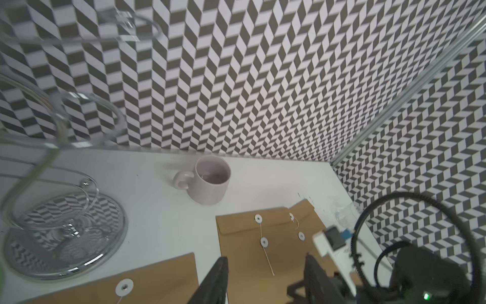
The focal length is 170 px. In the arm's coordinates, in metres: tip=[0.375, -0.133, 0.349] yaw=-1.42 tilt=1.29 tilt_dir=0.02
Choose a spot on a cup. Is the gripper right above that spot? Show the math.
Cup: at (205, 182)
Where the gripper would land: below the image
Gap right in the image ≈ -0.022 m
Gap up in the image ≈ 0.226 m
Image right, in the arm's axes = (cos(yaw), sin(yaw)) = (cos(-1.42), sin(-1.42)) = (0.150, -0.989)
Image up, in the arm's axes = (-sin(yaw), cos(yaw)) = (0.989, 0.150)
Move = gap right × image right + gap up × image up = -0.022 × (0.150, -0.989) + 0.226 × (0.989, 0.150) = (0.220, 0.056) m
New position = tip + move = (0.375, -0.133) + (0.220, 0.056) = (0.595, -0.077) m
Length of the move = √(0.220² + 0.056²) = 0.227 m
Lined up (within 0.02 m)? 0.227 ≥ 0.02, so no
